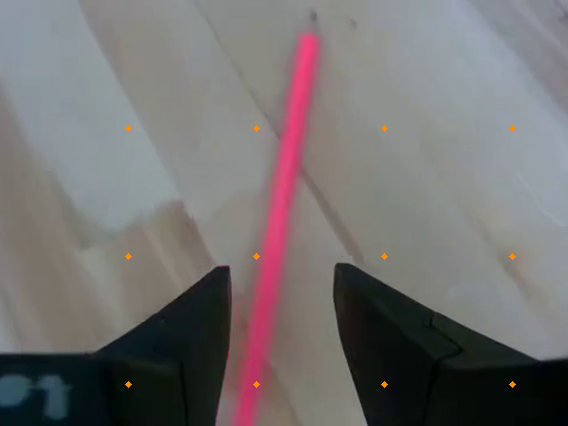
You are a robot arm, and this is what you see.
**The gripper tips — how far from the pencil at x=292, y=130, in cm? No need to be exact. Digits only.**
6

